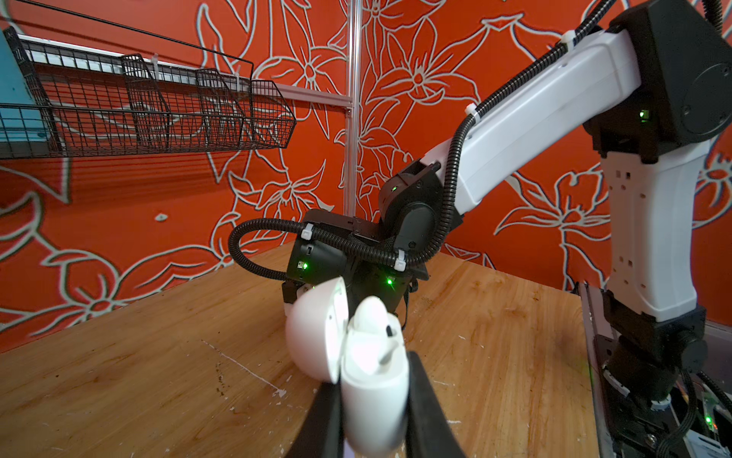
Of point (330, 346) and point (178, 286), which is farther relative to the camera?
point (178, 286)

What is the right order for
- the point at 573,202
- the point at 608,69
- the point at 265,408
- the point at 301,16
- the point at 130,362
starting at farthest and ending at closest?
the point at 301,16, the point at 573,202, the point at 130,362, the point at 265,408, the point at 608,69

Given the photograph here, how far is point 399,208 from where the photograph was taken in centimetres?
23.5

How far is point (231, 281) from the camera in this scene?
22.36 inches

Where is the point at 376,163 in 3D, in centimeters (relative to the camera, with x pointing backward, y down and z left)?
(-90.8, -18.7, -1.7)

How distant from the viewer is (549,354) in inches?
16.58

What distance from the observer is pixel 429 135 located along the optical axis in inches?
30.63

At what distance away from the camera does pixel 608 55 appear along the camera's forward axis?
0.680 ft

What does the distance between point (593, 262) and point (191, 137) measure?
0.944 metres

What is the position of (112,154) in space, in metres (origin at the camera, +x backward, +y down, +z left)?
(-0.354, -0.085, 0.359)

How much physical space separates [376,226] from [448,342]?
0.903 ft

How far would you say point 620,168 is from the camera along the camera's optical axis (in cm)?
27.5

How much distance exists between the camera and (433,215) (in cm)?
22.6

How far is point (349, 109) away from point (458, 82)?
1.208 feet

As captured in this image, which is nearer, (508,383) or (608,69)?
(608,69)

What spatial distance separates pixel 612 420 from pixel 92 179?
839mm

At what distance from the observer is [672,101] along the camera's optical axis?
0.204 metres

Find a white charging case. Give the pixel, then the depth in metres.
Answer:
(374, 392), 0.068 metres
